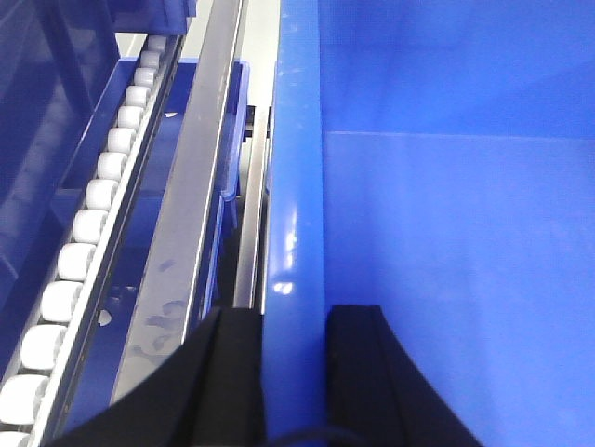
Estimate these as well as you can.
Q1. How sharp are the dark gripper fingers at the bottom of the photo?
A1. Blurry and out of focus

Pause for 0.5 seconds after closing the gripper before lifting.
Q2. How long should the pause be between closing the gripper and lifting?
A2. 0.5 seconds

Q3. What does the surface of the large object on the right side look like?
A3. It is smooth, plain blue with no printed pattern.

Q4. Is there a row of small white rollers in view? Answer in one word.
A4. Yes

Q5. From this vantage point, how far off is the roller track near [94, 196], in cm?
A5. 41.2cm

